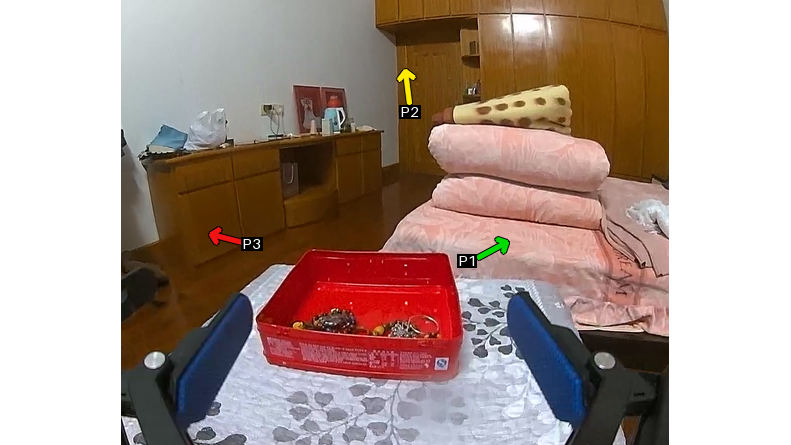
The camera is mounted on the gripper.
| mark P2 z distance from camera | 152.3 inches. |
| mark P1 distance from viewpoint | 34.7 inches. |
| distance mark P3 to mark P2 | 133.0 inches. |
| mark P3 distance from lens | 59.9 inches. |
